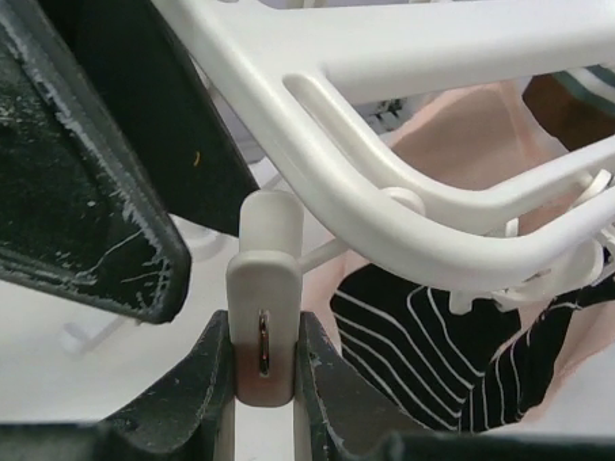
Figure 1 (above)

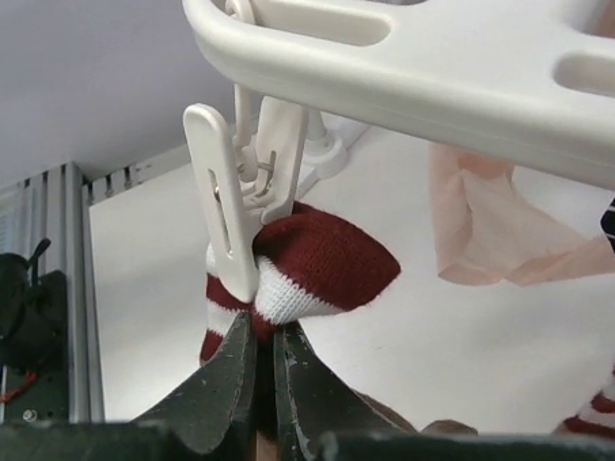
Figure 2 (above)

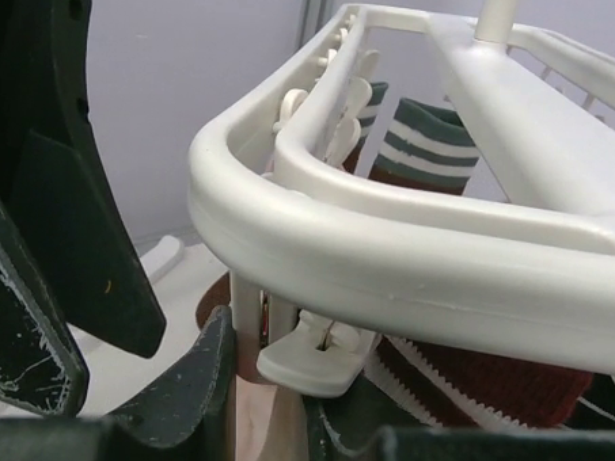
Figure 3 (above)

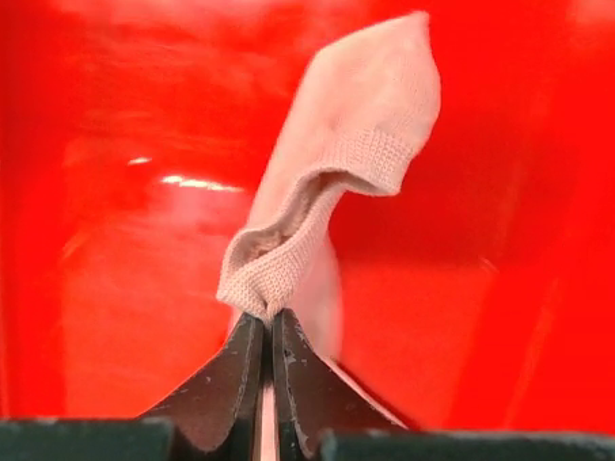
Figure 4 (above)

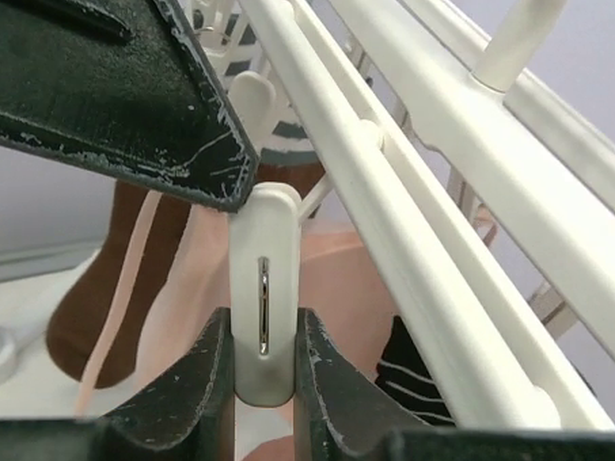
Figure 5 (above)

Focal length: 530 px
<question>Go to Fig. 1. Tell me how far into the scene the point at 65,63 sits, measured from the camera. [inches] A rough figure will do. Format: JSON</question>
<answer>{"value_in": 3}</answer>
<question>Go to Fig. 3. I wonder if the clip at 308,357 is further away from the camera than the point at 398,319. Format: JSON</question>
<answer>{"value": true}</answer>
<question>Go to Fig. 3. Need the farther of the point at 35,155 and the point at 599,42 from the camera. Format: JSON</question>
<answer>{"value": "point at 599,42"}</answer>
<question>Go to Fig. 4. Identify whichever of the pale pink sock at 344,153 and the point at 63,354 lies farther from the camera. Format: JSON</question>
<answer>{"value": "point at 63,354"}</answer>
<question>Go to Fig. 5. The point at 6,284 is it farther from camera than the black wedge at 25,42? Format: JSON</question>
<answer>{"value": true}</answer>
